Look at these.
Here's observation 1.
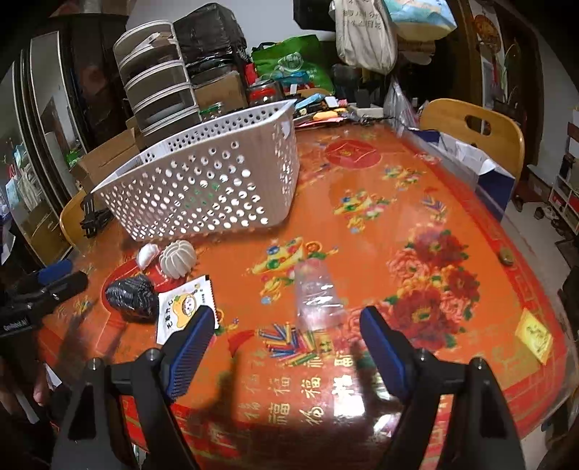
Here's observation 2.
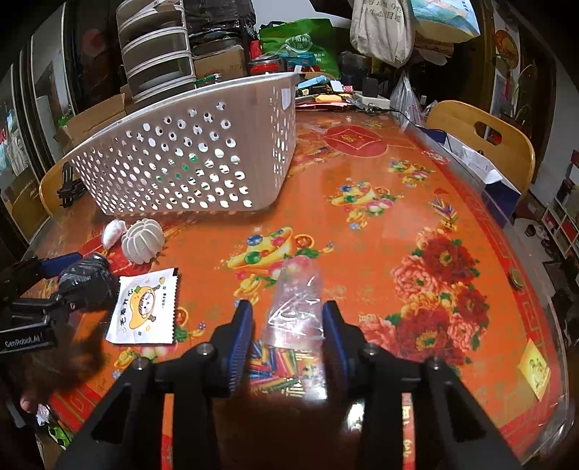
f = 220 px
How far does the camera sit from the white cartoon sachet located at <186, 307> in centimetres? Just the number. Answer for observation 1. 18.6
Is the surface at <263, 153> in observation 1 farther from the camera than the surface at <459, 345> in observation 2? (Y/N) Y
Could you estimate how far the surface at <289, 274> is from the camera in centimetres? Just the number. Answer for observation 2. 16.4
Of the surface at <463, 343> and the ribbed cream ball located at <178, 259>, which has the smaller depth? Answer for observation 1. surface at <463, 343>
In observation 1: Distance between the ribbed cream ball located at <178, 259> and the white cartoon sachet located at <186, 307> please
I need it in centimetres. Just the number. 5.6
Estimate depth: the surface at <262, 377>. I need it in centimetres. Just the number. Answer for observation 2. 11.4
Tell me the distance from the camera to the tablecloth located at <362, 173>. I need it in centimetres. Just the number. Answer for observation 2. 25.7
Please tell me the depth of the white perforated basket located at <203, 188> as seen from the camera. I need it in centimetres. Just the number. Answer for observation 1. 20.9
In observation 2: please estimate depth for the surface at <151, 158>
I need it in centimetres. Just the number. 15.7
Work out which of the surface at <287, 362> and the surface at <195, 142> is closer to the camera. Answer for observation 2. surface at <287, 362>
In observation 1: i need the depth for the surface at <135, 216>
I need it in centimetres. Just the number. 25.1
